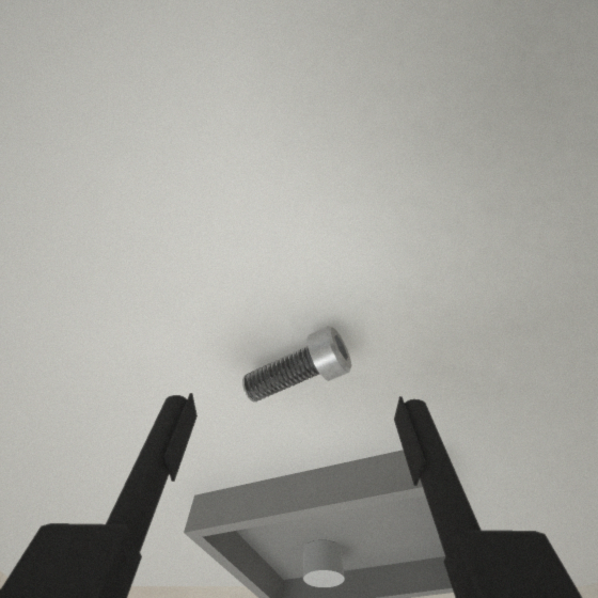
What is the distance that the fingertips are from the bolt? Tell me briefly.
approx 0.016 m

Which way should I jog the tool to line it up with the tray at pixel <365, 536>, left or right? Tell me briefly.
Right for the tray.

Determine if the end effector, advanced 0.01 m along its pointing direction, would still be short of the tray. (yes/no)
yes

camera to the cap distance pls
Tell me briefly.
0.191 m from the camera.

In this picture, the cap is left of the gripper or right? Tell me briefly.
Looks like right.

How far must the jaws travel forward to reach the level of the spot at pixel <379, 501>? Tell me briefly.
That'd be 0.009 m.

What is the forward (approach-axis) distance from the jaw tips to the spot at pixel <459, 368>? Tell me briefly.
Roughly 0.028 m.

